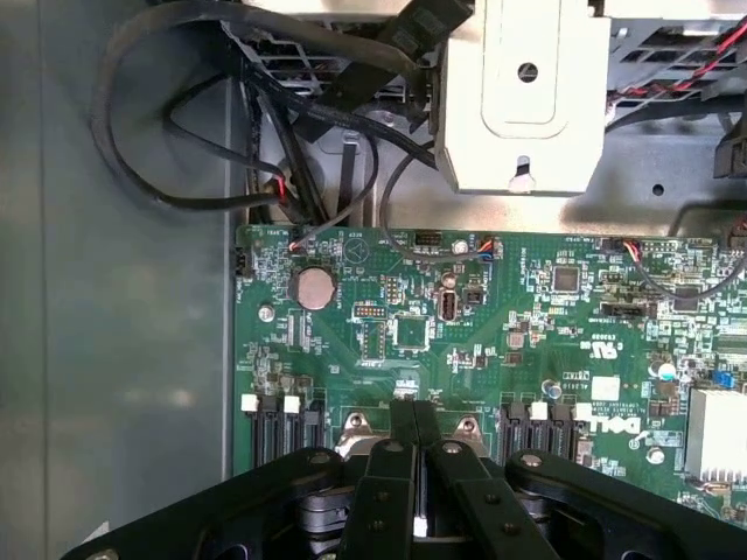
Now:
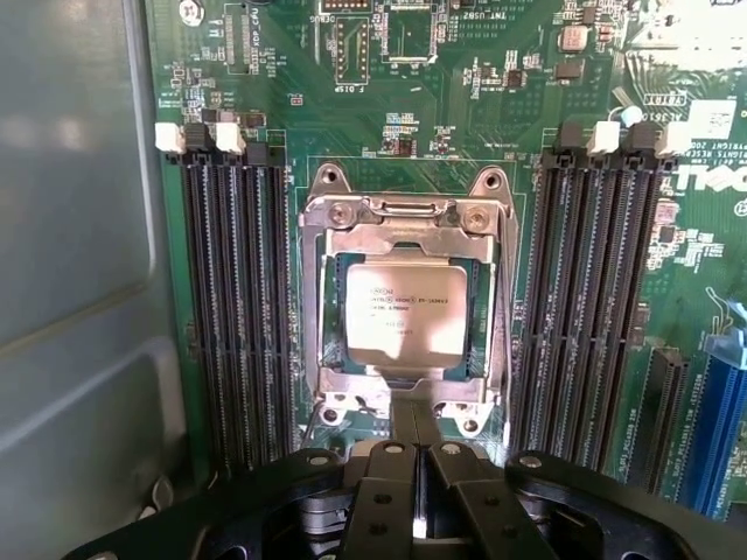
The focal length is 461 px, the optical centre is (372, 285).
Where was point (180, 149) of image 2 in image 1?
[256, 409]
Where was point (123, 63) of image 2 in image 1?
[219, 349]
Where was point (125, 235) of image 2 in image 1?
[211, 468]
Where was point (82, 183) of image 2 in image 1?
[196, 446]
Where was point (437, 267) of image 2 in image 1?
hidden
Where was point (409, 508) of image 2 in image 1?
on the gripper
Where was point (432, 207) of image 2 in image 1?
hidden
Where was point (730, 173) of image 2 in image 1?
[622, 421]
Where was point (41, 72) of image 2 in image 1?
[187, 388]
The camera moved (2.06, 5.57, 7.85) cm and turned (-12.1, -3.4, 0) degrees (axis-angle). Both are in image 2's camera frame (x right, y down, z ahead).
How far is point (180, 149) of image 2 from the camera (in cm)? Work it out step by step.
Match in image 1: (256, 409)
Lens distortion: small
With the camera's turn undone = (256, 409) rotated by (12.1, 3.4, 0) degrees = (288, 308)
Disparity in y = 308 - 149 = 159 px
Pixels from centre = 308 - 285 = 23 px
Depth = (focal length · move down - pixels from centre · move ahead) / disparity = (461 · 5.57 - 23 · 7.85) / 159 = (2567.77 - 180.55) / 159 = 2387.22 / 159 = 15.0 cm
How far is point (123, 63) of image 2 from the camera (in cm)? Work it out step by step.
Match in image 1: (219, 349)
Lens distortion: small
With the camera's turn undone = (219, 349) rotated by (12.1, 3.4, 0) degrees = (250, 251)
Disparity in y = 251 - 63 = 188 px
Pixels from centre = 251 - 285 = -34 px
Depth = (focal length · move down - pixels from centre · move ahead) / disparity = (461 · 5.57 - (-34) · 7.85) / 188 = (2567.77 - (-266.9)) / 188 = 2834.67 / 188 = 15.1 cm
